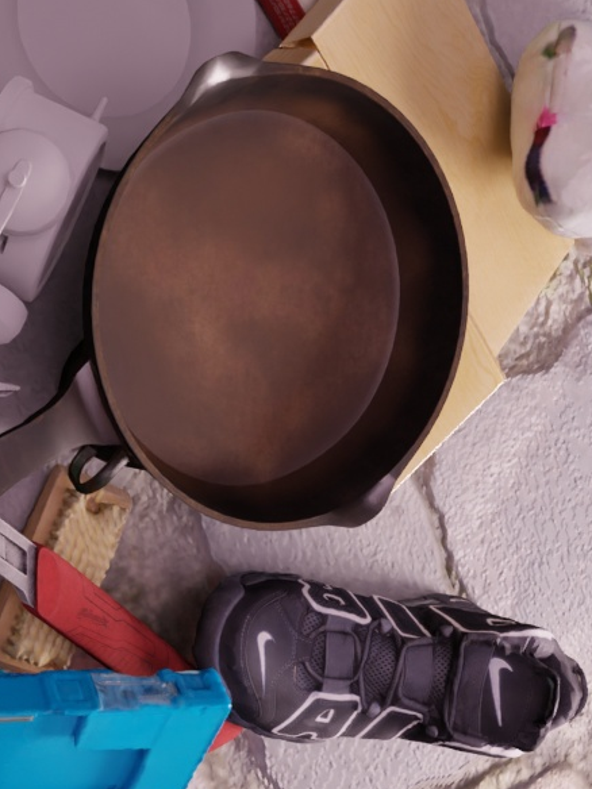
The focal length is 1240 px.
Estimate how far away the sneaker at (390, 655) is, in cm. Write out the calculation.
Opposite edges: (195, 645), (587, 700)
Real size parallel to the image plane ≈ 22.4 cm
Size in the image = √((587 − 195)² + (700 − 645)²) = 396 px
Distance from the camera = focal length × real size ÷ size in the image = 1240 × 22.4 ÷ 396 = 70.1 cm
